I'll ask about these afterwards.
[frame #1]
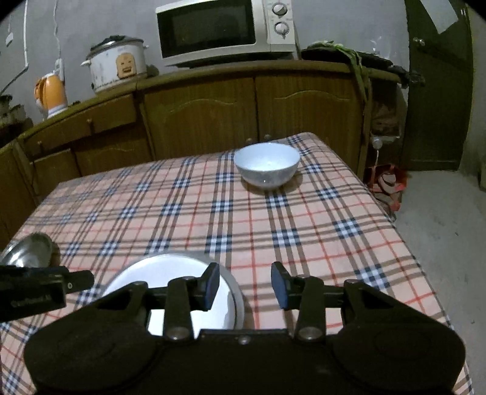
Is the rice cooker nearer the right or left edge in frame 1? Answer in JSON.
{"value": "left"}

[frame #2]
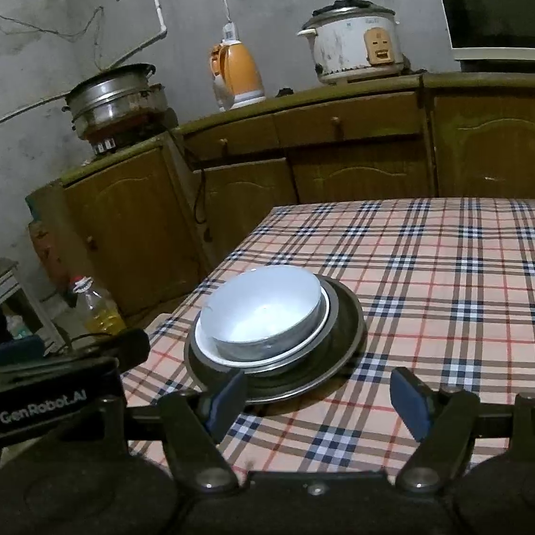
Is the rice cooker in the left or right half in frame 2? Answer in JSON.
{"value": "right"}

